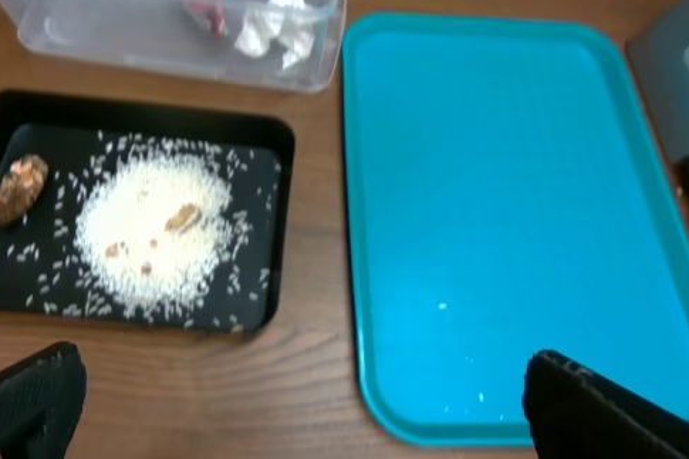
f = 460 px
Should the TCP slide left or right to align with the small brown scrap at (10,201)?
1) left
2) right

1

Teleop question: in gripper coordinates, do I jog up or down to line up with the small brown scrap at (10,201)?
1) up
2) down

2

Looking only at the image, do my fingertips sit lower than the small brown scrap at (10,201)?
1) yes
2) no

1

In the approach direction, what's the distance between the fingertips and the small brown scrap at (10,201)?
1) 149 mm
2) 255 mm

2

